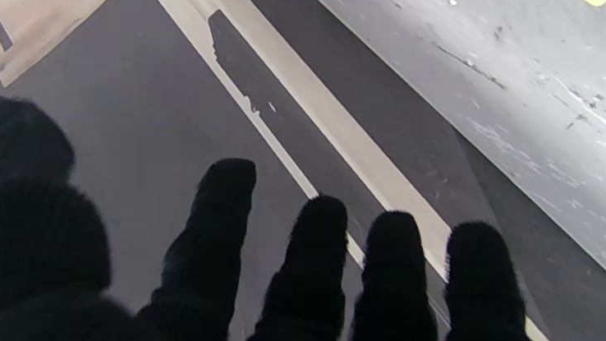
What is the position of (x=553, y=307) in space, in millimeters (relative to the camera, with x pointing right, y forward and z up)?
(226, 466, -125)

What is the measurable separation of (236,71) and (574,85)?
387mm

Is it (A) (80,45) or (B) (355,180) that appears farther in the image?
(A) (80,45)

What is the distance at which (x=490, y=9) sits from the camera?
27.8 cm

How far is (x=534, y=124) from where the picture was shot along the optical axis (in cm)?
34.8

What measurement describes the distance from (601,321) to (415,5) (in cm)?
33.0

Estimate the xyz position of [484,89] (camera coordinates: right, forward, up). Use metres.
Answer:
(0.137, 0.370, 0.063)

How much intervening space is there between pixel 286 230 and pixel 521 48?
325mm

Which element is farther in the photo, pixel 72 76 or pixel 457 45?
pixel 72 76

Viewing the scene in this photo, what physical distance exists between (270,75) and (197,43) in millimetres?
117

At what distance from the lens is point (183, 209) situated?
55.0 centimetres

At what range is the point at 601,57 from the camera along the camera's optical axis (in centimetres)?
23.7

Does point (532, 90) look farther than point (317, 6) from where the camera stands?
No

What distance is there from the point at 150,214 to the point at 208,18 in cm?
27.3

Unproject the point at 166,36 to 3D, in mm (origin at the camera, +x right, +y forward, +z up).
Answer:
(-191, 592, 187)

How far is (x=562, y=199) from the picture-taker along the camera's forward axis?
1.340 ft

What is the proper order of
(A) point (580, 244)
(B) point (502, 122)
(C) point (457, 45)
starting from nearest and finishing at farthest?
(C) point (457, 45), (B) point (502, 122), (A) point (580, 244)

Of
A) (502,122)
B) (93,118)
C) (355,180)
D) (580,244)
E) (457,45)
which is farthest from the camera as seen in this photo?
(93,118)

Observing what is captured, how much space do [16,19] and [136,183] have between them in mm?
342

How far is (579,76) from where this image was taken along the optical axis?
26.2 cm

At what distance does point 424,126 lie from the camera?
515mm

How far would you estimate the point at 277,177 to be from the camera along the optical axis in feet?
1.787

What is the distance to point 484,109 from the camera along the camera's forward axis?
1.316 feet
